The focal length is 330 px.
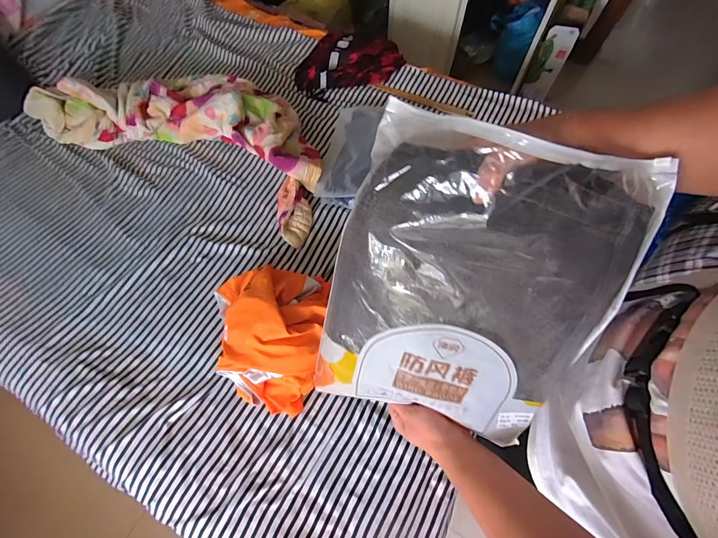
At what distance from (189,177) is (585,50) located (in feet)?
6.619

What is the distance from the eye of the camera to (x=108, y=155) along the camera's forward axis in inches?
43.56

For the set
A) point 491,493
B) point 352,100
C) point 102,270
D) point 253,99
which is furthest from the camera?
point 352,100

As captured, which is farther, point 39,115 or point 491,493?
point 39,115

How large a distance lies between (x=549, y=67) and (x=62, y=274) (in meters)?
2.058

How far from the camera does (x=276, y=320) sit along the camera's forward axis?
71.3 centimetres

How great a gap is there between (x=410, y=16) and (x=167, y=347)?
5.630 ft

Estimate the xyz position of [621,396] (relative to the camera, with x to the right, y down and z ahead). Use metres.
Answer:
(0.244, 0.118, 0.310)

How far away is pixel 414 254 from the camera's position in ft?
1.002

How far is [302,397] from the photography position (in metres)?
0.750

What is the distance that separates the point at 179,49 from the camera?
129.3cm

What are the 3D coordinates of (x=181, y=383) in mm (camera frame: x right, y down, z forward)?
(-415, 268, 782)

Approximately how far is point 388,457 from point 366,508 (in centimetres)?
10.0

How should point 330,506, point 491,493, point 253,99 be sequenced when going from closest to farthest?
point 491,493 < point 330,506 < point 253,99

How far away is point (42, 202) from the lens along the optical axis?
3.344ft

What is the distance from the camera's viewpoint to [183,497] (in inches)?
26.89

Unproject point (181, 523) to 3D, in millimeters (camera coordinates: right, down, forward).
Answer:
(-353, 507, 665)

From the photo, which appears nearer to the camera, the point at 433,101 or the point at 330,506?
the point at 330,506

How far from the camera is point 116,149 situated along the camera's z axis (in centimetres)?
111.4

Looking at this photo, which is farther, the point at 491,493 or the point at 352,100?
the point at 352,100

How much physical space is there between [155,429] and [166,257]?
43.8 centimetres

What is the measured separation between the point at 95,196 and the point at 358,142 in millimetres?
831

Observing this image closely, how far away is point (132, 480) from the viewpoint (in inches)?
27.61
